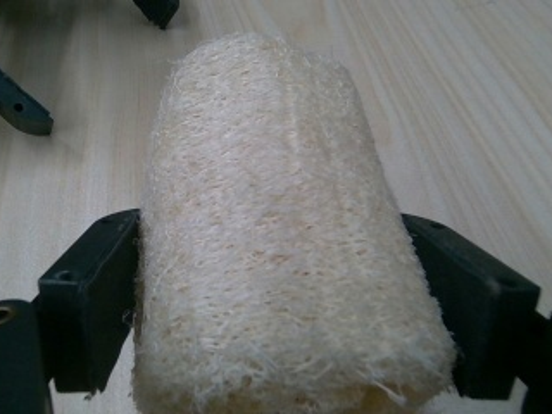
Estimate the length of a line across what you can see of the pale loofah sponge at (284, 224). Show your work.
Physical size ~ 5.5 cm
Endpoints: (142, 224), (401, 224)
Size in the image = 401 - 142 = 259 px
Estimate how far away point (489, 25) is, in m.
0.17
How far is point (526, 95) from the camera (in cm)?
14.9
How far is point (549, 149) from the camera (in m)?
0.14
